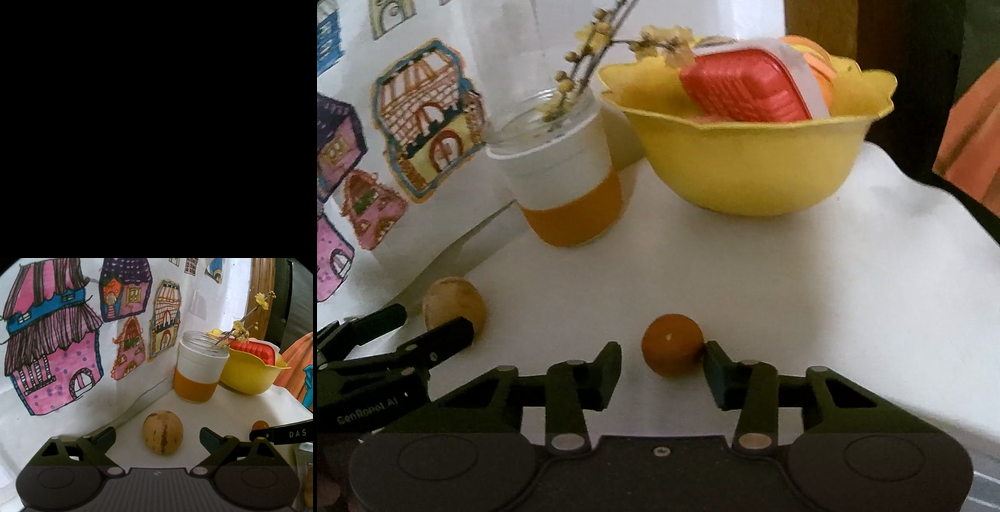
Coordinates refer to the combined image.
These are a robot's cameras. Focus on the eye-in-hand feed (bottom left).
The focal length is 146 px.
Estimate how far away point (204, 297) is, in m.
0.227
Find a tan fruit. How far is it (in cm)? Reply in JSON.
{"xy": [162, 432], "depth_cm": 14.5}
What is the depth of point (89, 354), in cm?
9.9
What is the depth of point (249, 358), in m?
0.204
